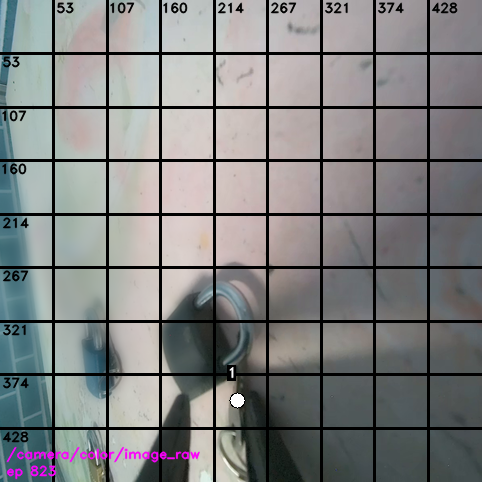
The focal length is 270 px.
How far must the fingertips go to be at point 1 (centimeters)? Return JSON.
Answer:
{"estimate_cm": 1.1}
